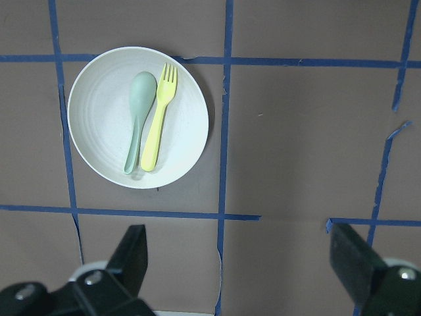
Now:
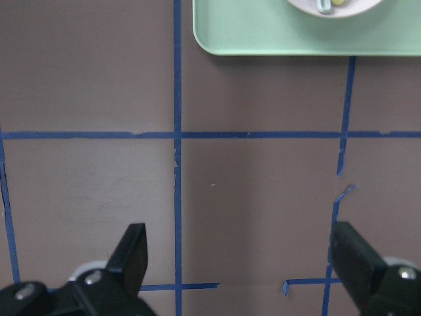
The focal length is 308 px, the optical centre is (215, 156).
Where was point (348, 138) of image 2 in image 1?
[407, 69]
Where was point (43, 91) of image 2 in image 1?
[99, 13]
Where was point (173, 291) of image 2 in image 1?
[216, 220]
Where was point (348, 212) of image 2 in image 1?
[400, 151]
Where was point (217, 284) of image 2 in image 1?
[259, 217]
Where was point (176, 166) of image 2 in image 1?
[224, 93]
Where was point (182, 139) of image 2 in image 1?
[231, 66]
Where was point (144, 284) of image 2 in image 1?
[188, 211]
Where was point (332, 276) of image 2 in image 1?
[378, 218]
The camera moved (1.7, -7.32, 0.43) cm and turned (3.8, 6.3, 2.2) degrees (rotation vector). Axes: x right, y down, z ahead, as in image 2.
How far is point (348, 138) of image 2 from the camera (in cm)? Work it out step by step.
Same point in image 1: (407, 69)
Lens distortion: small
Without the rotation = (407, 69) rotated by (-3.8, -6.3, -2.2) degrees = (357, 89)
Shift in y = 89 − 138 = -49 px
Pixels from centre = 89 − 156 = -67 px
Depth = (focal length × move down − pixels from centre × move ahead) ÷ shift = (308 × (-7.32) − (-67) × 0.43) ÷ (-49) = (-2254.56 − (-28.81)) ÷ (-49) = -2225.75 ÷ (-49) = 45.4 cm
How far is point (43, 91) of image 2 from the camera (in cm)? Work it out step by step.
Same point in image 1: (99, 13)
Lens distortion: small
Without the rotation = (99, 13) rotated by (-3.8, -6.3, -2.2) degrees = (57, 36)
Shift in y = 36 − 91 = -55 px
Pixels from centre = 36 − 156 = -120 px
Depth = (focal length × move down − pixels from centre × move ahead) ÷ shift = (308 × (-7.32) − (-120) × 0.43) ÷ (-55) = (-2254.56 − (-51.6)) ÷ (-55) = -2202.96 ÷ (-55) = 40.1 cm
